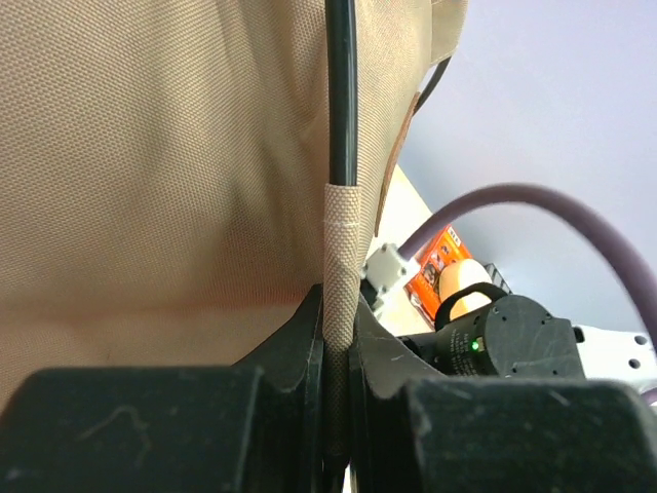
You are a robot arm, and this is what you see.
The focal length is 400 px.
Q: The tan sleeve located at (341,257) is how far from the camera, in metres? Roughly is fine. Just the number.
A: 0.10
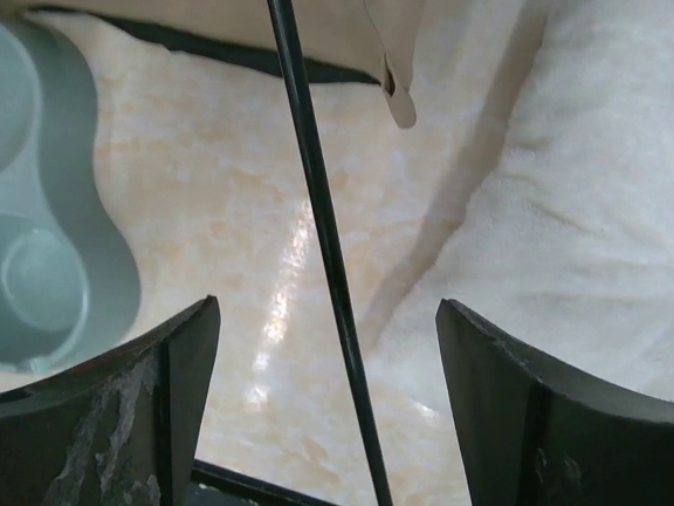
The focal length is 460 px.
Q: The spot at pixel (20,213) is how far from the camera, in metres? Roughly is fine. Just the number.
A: 0.35
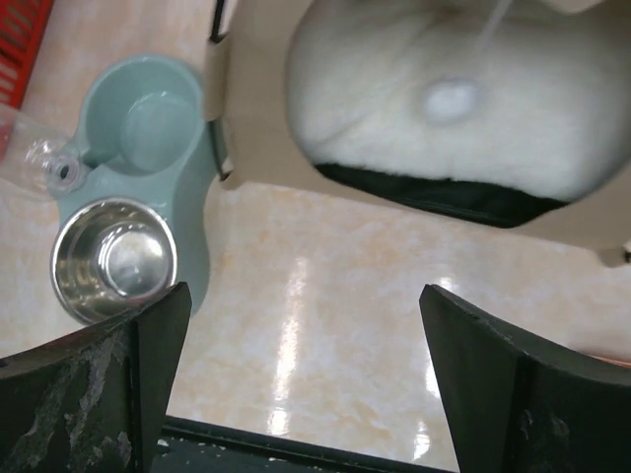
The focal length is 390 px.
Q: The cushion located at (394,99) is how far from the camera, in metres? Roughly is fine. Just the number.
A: 0.32
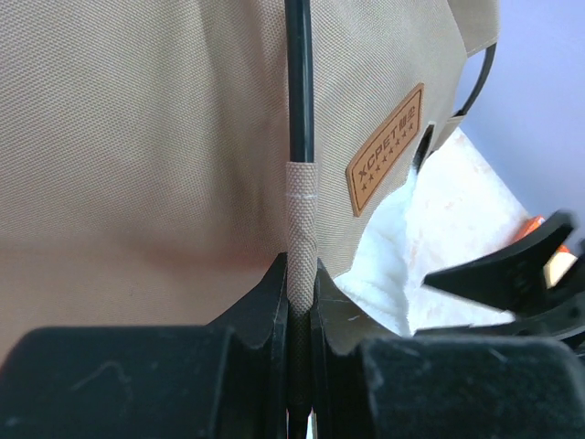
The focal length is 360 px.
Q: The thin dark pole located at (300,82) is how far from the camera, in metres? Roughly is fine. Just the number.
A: 0.10
